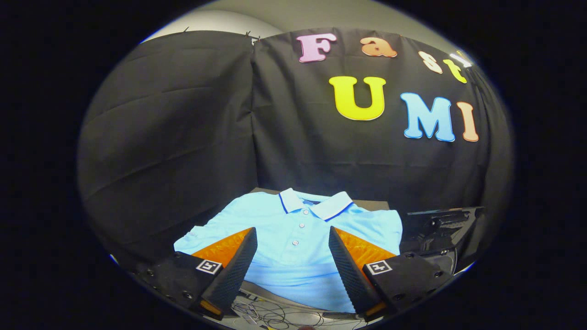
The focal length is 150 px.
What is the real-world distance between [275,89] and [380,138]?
2.233 feet

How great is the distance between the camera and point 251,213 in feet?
0.999

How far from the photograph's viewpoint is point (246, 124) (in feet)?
2.551

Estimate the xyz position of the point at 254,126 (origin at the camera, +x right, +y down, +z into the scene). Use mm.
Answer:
(-252, -300, 809)

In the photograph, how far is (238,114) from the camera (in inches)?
28.61

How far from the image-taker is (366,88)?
660mm

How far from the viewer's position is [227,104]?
2.170 feet

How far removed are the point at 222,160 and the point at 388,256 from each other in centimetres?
79.1

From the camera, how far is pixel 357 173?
32.62 inches

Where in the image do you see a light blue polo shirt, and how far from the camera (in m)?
(294, 229), 0.248 m

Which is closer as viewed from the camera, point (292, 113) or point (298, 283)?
point (298, 283)

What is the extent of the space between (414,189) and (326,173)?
579mm

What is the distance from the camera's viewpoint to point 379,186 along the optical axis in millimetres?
800

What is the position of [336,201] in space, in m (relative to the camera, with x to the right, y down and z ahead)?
(0.082, 0.074, 0.302)

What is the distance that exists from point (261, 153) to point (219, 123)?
0.315 metres

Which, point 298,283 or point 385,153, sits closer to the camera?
point 298,283

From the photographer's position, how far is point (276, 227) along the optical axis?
256 mm

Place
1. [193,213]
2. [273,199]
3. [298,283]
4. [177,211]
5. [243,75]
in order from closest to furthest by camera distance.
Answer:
[298,283] < [273,199] < [177,211] < [193,213] < [243,75]
